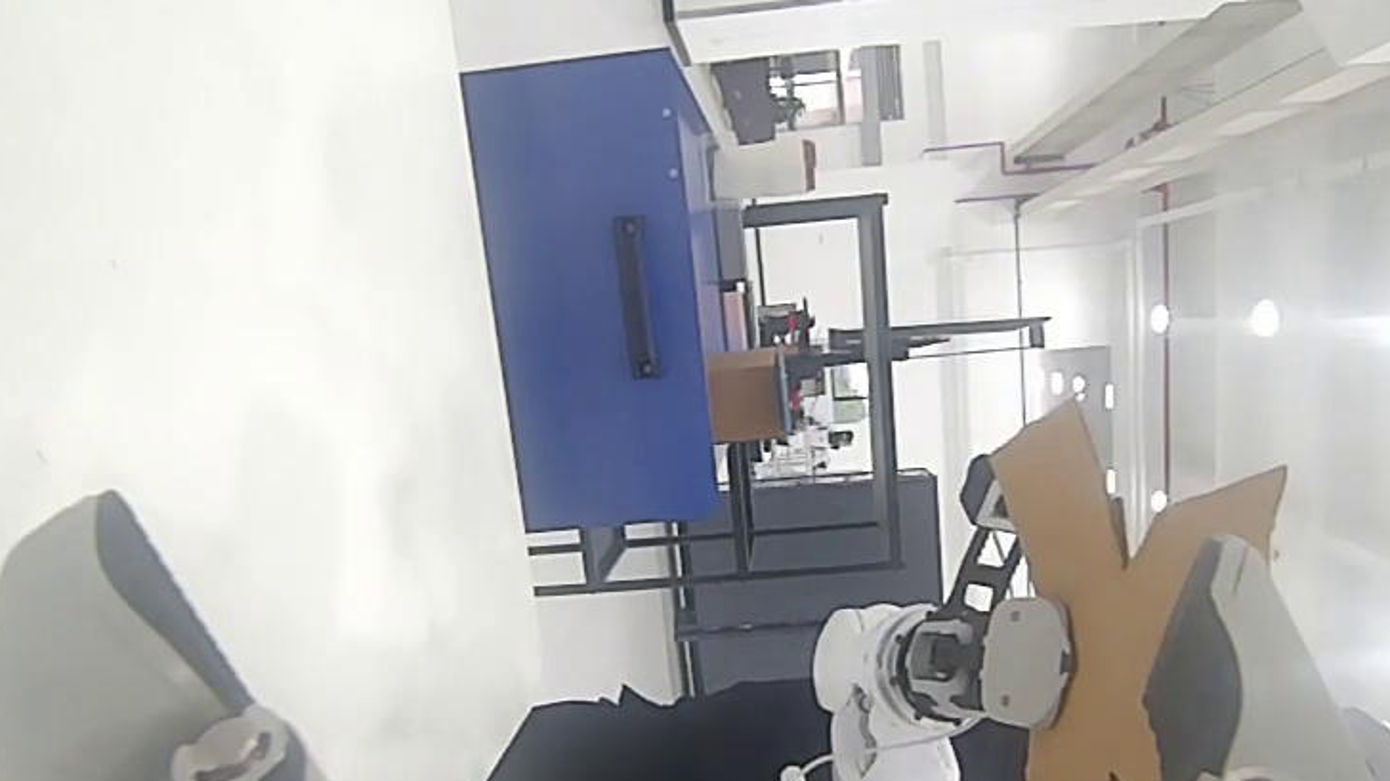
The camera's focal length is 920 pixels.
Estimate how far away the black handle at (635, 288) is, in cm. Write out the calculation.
Actual size ~ 13.8 cm
Edge pixels: (628, 213), (645, 379)
Apparent size = sqrt((645 - 628)**2 + (379 - 213)**2) = 167 px
Distance = focal length * actual size / apparent size = 920 * 13.8 / 167 = 76.0 cm
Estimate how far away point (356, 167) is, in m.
0.502
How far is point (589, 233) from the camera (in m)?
0.775
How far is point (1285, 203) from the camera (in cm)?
595.2
